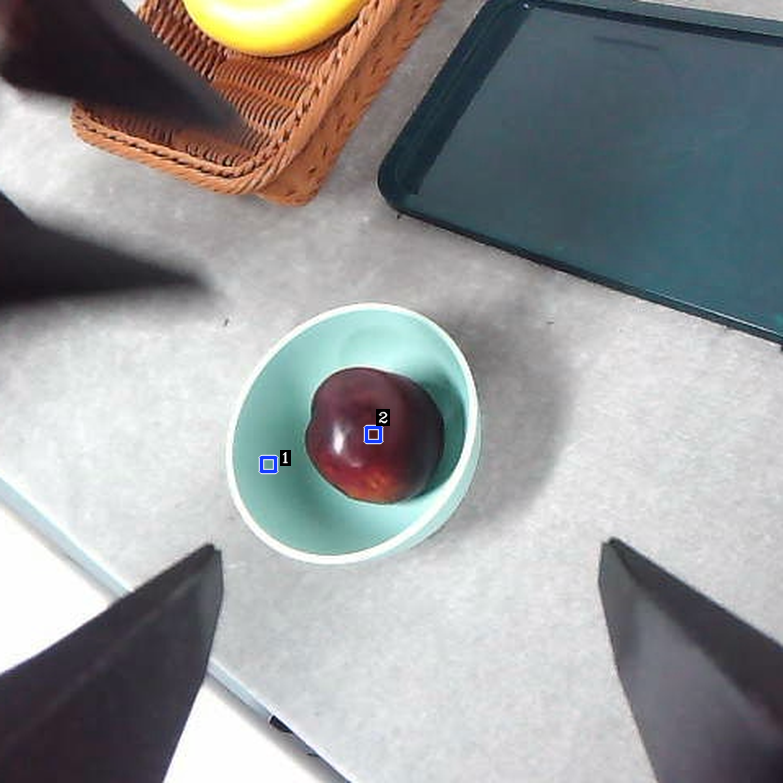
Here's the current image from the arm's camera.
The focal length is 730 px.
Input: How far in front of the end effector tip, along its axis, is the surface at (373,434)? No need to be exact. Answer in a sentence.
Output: The remaining forward travel before the fingers are even with the surface at (373,434) is 0.18m.
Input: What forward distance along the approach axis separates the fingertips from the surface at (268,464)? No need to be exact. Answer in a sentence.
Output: The approach-axis offset between the TCP and the surface at (268,464) is 0.21m.
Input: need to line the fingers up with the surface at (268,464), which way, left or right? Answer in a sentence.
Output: To line up with the surface at (268,464), the gripper must shift left.
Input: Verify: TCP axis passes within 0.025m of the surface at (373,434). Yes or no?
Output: no
